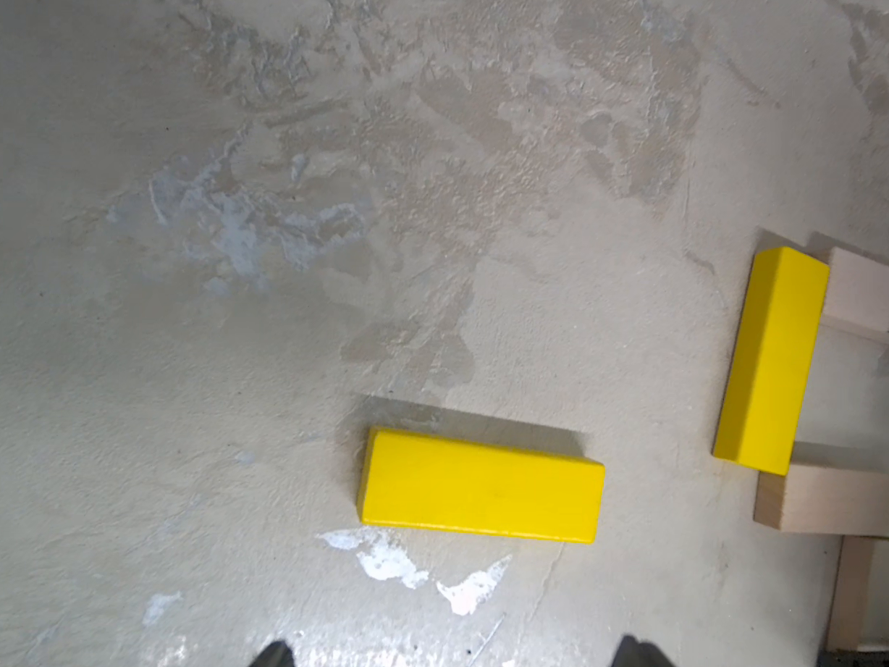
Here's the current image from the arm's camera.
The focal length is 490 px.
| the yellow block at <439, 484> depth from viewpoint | 17.0cm. |
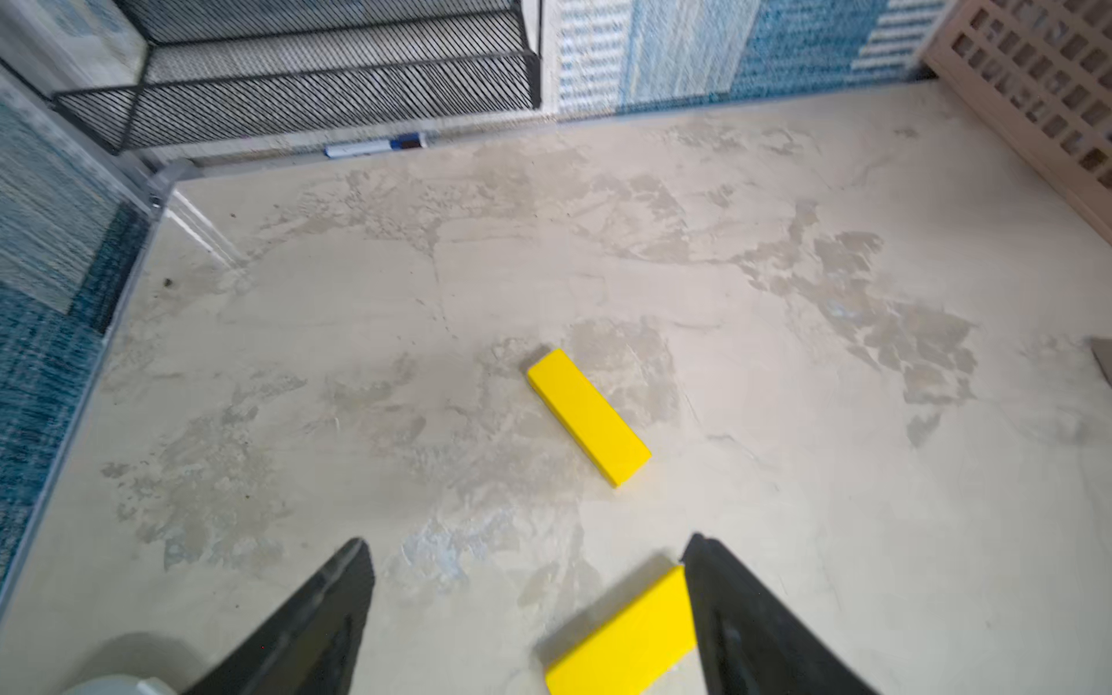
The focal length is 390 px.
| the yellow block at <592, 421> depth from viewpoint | 25.4cm. |
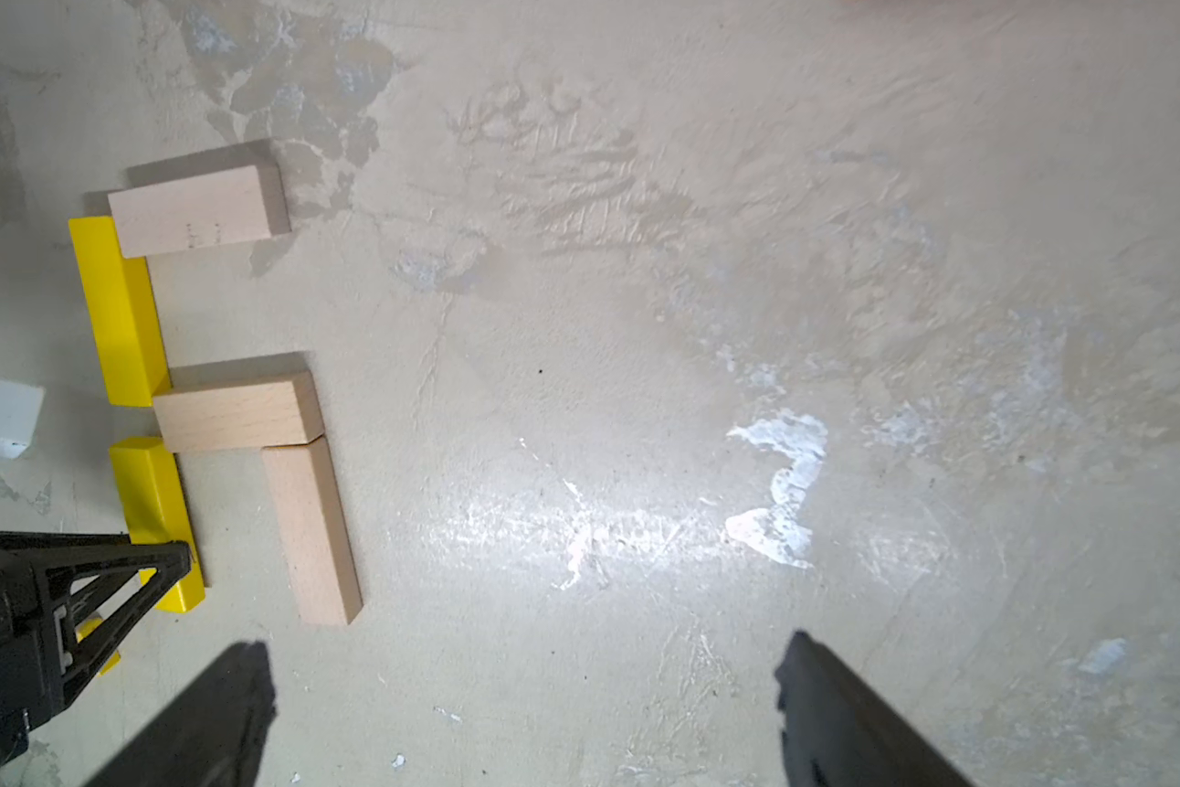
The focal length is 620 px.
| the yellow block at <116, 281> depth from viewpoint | 30.0cm. |
